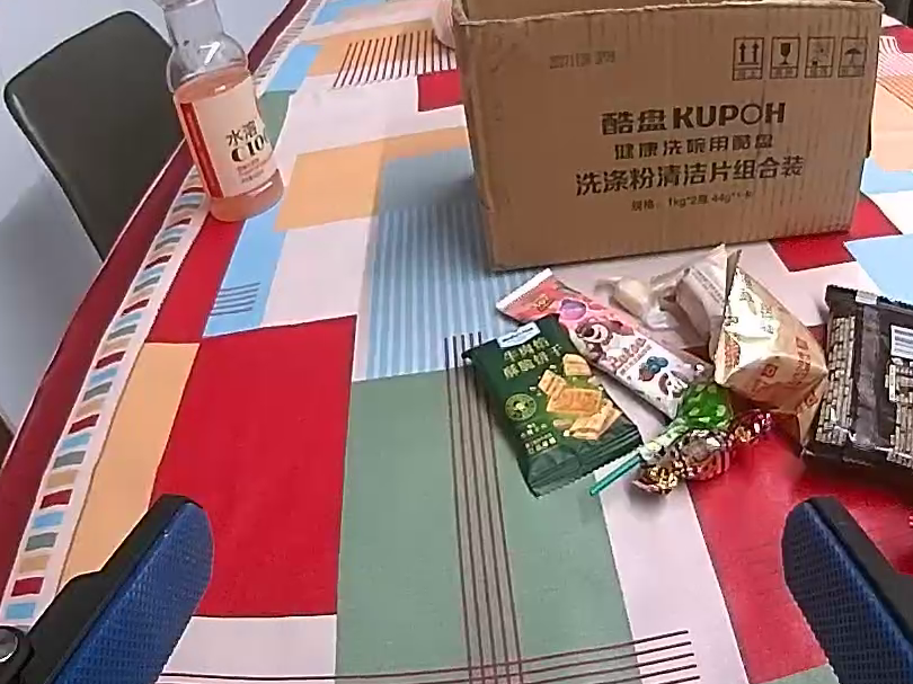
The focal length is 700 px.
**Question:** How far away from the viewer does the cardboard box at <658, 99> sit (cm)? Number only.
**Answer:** 33.9

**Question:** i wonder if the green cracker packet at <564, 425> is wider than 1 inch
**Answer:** yep

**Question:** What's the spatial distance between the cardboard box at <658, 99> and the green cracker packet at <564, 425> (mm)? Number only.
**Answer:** 172

